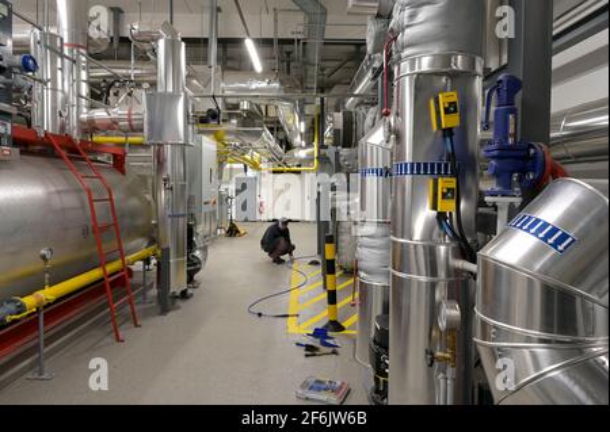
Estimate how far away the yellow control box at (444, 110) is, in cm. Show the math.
Edge pixels: (443, 91), (443, 130)
Actual size: about 17.9 cm
Size in pixels = 130 - 91 = 39 px
Focal length: about 370 px
Depth = focal length * actual size / size in pixels = 370 * 17.9 / 39 = 169.8 cm
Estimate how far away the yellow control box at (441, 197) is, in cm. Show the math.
Edge pixels: (443, 176), (443, 212)
Actual size: about 16.8 cm
Size in pixels = 212 - 176 = 36 px
Depth = focal length * actual size / size in pixels = 370 * 16.8 / 36 = 172.7 cm
